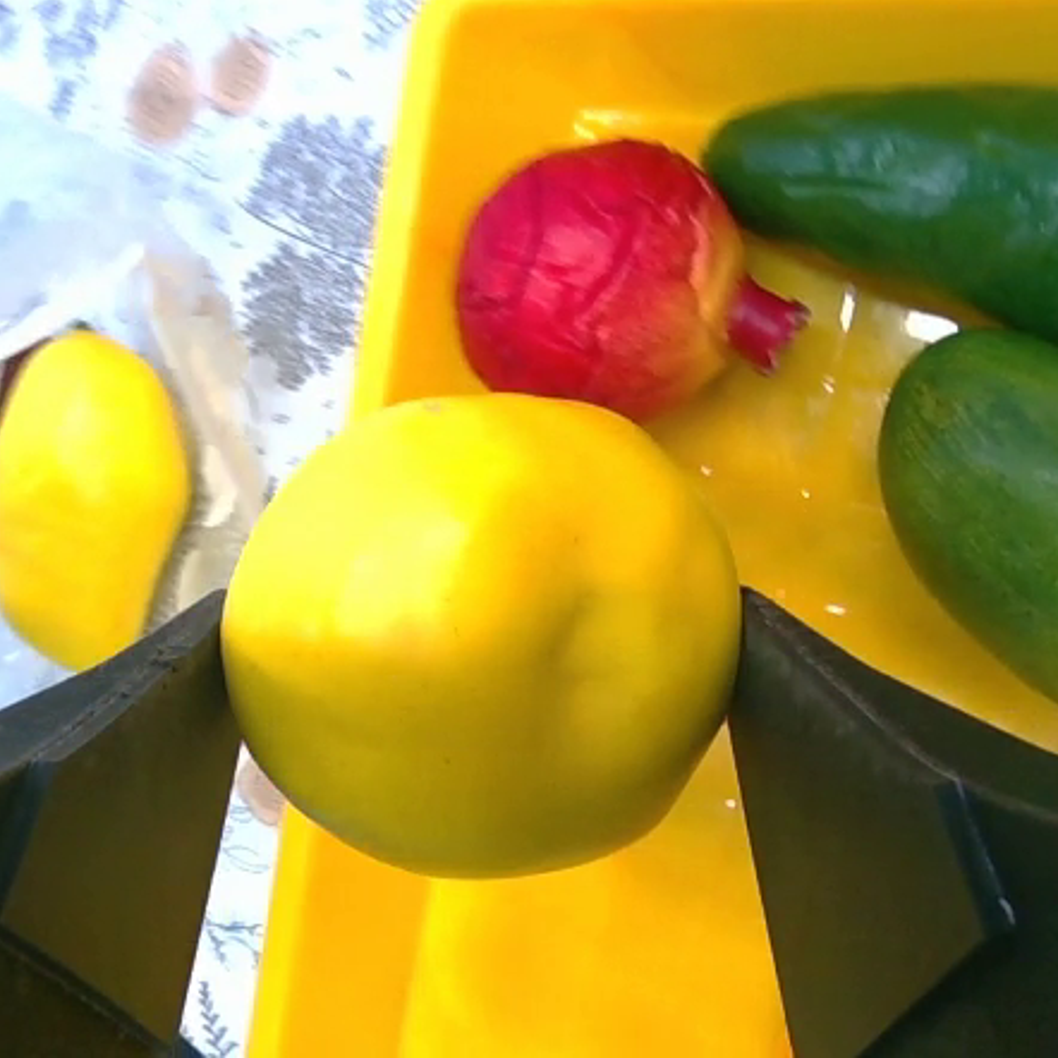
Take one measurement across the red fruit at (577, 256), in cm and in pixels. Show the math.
Physical span ~ 6.0 cm
Edges: (515, 173), (685, 399)
Span in pixels = sqrt((685 - 515)**2 + (399 - 173)**2) = 283 px
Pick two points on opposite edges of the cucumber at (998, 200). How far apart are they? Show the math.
Physical span ~ 4.1 cm
Edges: (977, 308), (1021, 87)
Span in pixels = sqrt((1021 - 977)**2 + (308 - 87)**2) = 225 px
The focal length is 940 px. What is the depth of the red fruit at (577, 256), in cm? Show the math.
Distance from the camera = focal length * physical span / span in pixels = 940 * 6.0 / 283 = 19.9 cm
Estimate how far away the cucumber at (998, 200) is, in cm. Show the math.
Distance from the camera = focal length * physical span / span in pixels = 940 * 4.1 / 225 = 17.1 cm
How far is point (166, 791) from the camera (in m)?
0.11
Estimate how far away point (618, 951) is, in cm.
25.9
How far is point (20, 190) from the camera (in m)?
0.39
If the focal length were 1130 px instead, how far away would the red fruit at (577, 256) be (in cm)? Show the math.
Distance from the camera = focal length * physical span / span in pixels = 1130 * 6.0 / 283 = 24.0 cm
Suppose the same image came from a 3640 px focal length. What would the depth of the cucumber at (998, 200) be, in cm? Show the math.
Distance from the camera = focal length * physical span / span in pixels = 3640 * 4.1 / 225 = 66.3 cm
